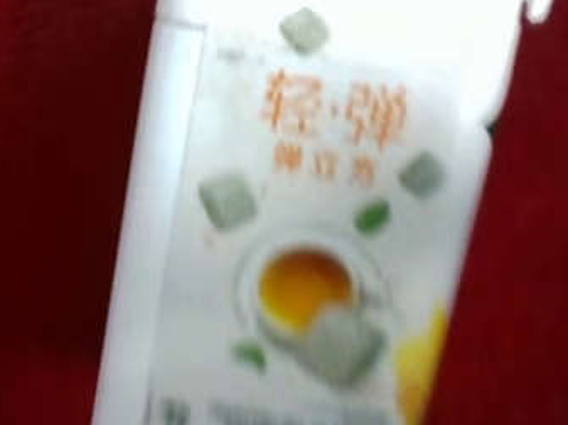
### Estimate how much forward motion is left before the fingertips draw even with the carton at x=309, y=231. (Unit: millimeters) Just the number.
9

